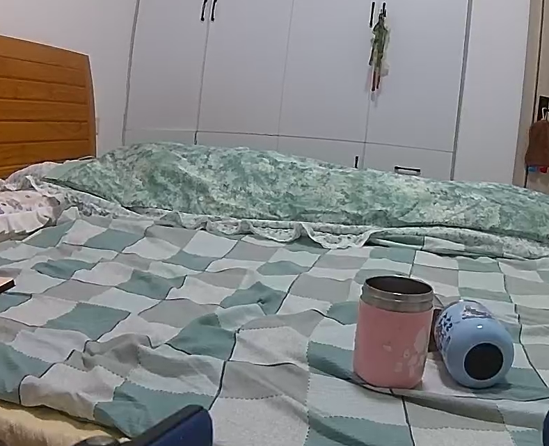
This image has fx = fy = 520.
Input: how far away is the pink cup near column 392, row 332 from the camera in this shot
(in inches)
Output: 20.2 in.
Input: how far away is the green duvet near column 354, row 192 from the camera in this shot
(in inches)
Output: 54.2 in.
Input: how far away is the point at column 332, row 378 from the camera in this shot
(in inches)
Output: 21.5 in.
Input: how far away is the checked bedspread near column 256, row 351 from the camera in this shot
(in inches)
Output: 23.4 in.
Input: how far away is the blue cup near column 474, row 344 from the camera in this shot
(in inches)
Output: 20.5 in.
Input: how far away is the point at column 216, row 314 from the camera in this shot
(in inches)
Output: 27.2 in.
